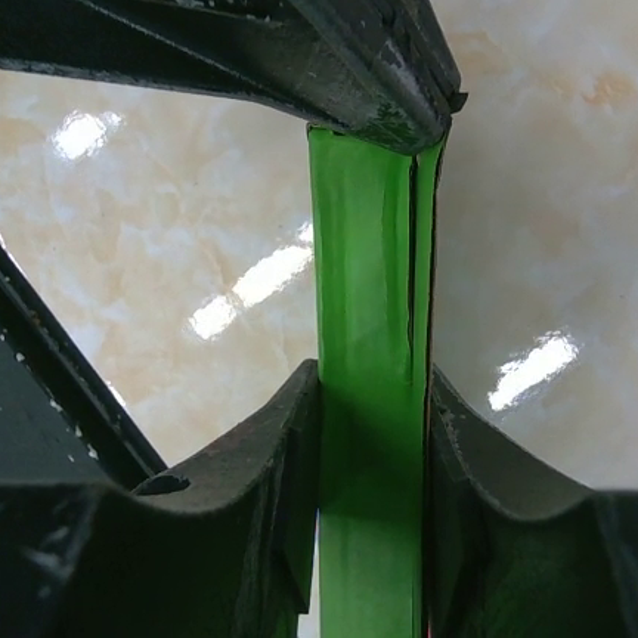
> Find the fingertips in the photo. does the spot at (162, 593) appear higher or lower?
In the photo, the spot at (162, 593) appears lower than the fingertips.
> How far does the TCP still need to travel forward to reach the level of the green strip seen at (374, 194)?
Around 8 millimeters forward.
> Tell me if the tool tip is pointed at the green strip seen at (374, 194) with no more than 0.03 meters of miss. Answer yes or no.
no
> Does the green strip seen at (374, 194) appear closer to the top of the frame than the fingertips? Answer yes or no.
Yes.
